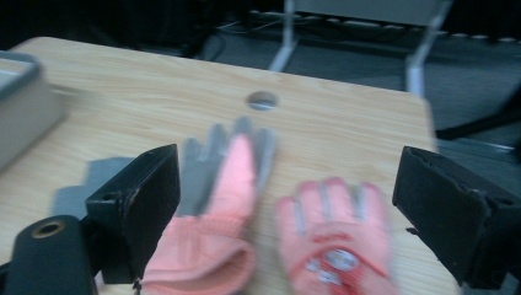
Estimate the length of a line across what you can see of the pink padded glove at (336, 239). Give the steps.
Actual size ~ 9.6 cm
Endpoints: (279, 248), (387, 232)
Size in pixels = sqrt((387 - 279)**2 + (248 - 232)**2) = 109 px
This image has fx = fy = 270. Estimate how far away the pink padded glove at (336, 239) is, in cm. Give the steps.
Depth = focal length * actual size / size in pixels = 270 * 9.6 / 109 = 23.8 cm
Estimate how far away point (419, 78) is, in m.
1.432
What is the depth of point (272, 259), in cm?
26.3
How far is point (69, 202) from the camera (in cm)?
30.2
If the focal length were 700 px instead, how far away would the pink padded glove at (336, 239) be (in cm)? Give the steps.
Depth = focal length * actual size / size in pixels = 700 * 9.6 / 109 = 61.7 cm
